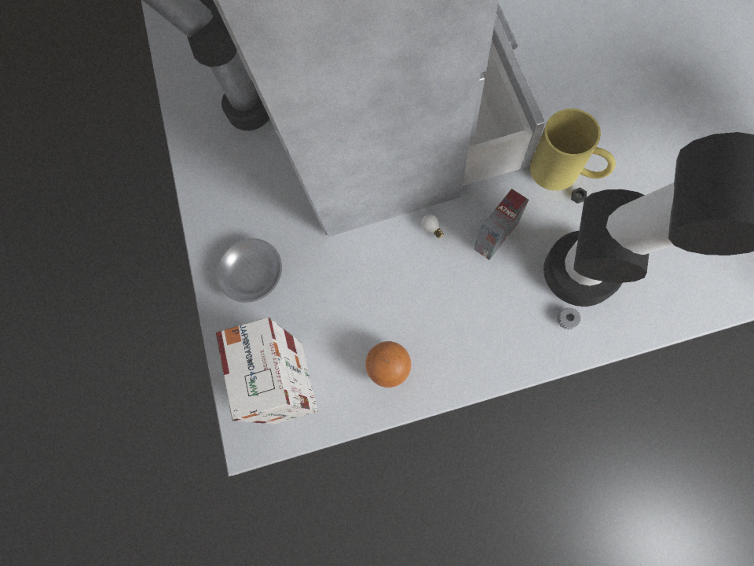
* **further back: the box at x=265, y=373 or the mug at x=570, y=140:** The mug.
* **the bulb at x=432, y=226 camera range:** 755mm.
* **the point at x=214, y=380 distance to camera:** 740mm.
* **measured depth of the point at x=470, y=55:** 490mm.
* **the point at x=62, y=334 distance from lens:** 1644mm.
